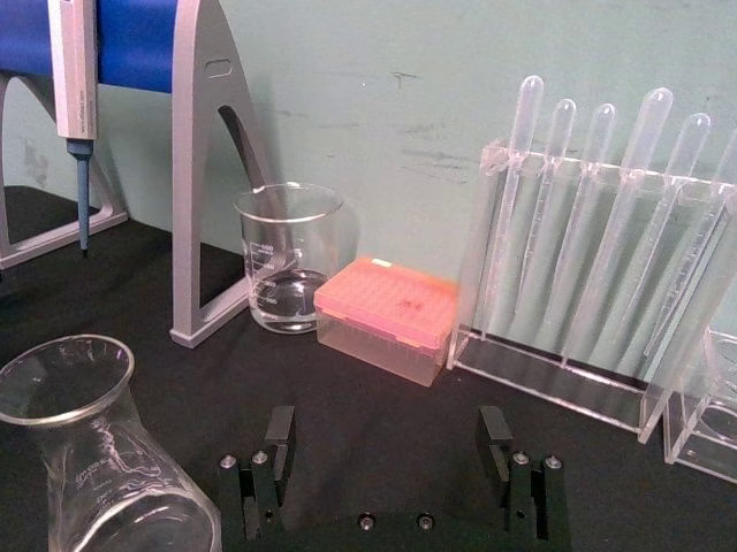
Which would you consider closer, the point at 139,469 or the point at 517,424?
the point at 139,469

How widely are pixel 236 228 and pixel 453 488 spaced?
0.377 meters

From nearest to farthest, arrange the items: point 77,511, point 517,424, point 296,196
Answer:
point 77,511 < point 517,424 < point 296,196

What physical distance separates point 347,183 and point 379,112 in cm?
7.6

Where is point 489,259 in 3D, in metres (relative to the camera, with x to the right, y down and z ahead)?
(0.108, -0.015, 0.394)

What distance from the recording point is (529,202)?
0.357 m

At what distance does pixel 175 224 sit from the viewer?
14.49 inches

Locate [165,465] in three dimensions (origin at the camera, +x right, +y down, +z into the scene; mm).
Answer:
(-87, 83, 196)

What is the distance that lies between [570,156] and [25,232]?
2.121ft

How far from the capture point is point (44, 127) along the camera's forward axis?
0.640 meters

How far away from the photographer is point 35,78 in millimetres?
485

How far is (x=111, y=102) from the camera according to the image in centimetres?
54.7

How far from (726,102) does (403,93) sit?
0.216 metres

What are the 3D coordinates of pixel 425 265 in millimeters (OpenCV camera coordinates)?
(57, -11, 432)

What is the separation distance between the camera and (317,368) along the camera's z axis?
1.253 ft

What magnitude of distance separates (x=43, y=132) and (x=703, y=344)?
2.671 feet

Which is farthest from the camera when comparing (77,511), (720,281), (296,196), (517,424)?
(296,196)

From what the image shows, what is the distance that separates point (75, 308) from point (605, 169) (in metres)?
0.475

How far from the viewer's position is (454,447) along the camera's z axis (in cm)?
31.6

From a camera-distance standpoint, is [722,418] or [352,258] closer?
[722,418]

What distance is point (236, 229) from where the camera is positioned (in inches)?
21.13

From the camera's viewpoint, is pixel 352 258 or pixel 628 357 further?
pixel 352 258

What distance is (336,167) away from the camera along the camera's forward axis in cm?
43.3
